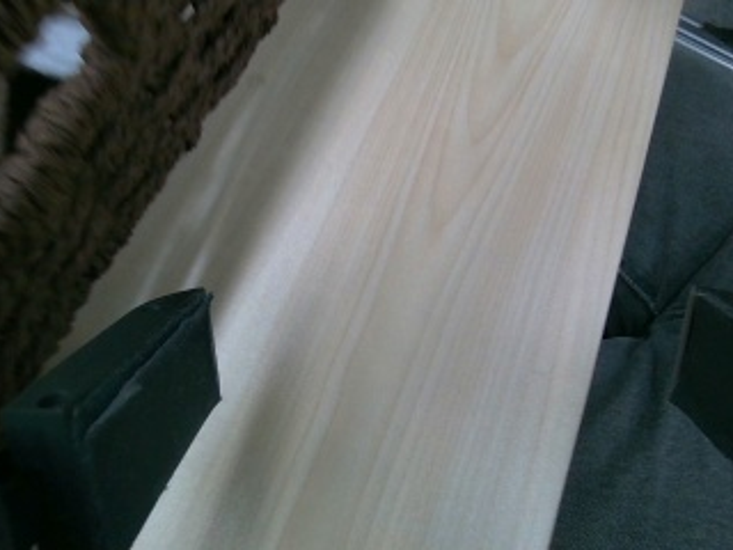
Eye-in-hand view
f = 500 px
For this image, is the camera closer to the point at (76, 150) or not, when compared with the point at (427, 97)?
Yes.
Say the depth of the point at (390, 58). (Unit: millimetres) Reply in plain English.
The depth is 188 millimeters.
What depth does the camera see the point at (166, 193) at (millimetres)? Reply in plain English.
159 millimeters or so.
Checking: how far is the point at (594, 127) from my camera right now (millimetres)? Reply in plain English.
The camera is 196 millimeters from the point at (594, 127).
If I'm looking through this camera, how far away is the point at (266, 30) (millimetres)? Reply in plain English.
173 millimeters, roughly.
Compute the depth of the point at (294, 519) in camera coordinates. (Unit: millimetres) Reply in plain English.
Close to 142 millimeters.
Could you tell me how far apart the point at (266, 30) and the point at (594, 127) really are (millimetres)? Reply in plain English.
It comes to 132 millimeters.
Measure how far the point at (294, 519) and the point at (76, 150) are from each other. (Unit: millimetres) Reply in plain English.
Just about 109 millimeters.
